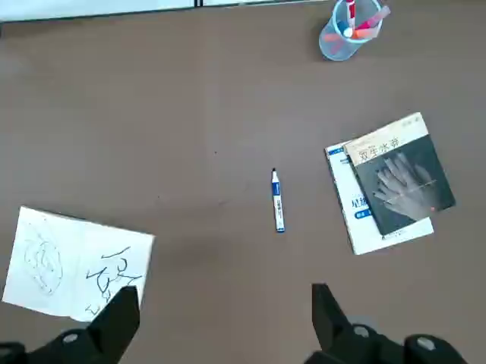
<question>If the camera wanted to lean toward the scribbled page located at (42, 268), which way would it lean, right or left?</question>
<answer>left</answer>
<question>For a person standing where the camera is and facing the same way, which hand, right or left, is farther from the scribbled page?</question>
<answer>right</answer>
